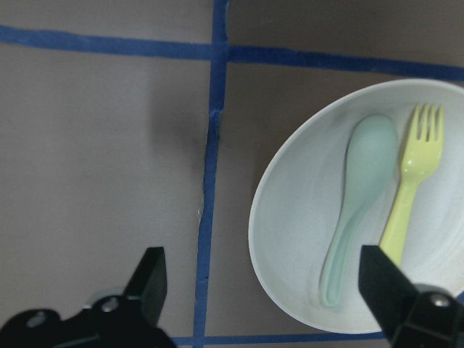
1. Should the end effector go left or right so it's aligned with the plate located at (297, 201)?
Right
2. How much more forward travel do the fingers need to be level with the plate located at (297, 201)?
9.2 cm
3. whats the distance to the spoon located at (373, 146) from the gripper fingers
11.8 cm
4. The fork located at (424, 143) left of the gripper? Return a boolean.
False
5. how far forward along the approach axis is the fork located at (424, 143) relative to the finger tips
8.2 cm
